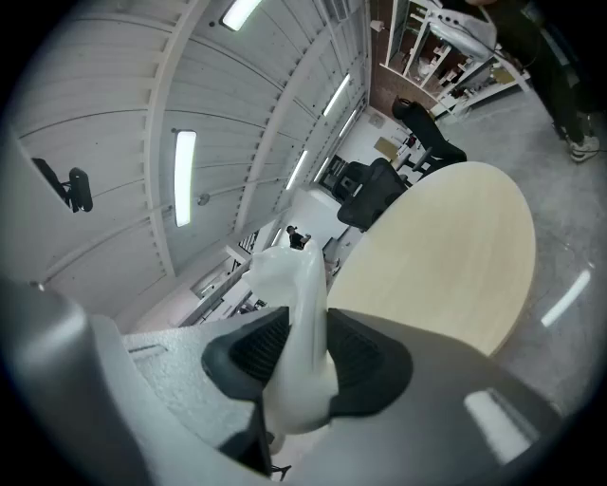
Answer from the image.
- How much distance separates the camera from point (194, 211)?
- Point (194, 211) sits about 78.1 in away.
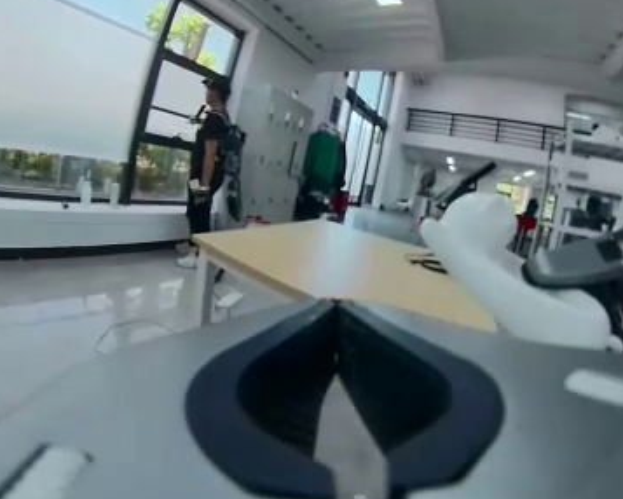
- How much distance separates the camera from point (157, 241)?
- Point (157, 241) sits about 94.1 in away.
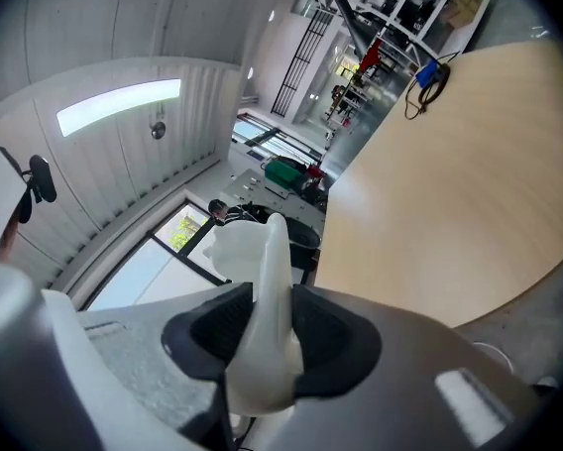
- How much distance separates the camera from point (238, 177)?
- Point (238, 177) sits about 89.3 in away.
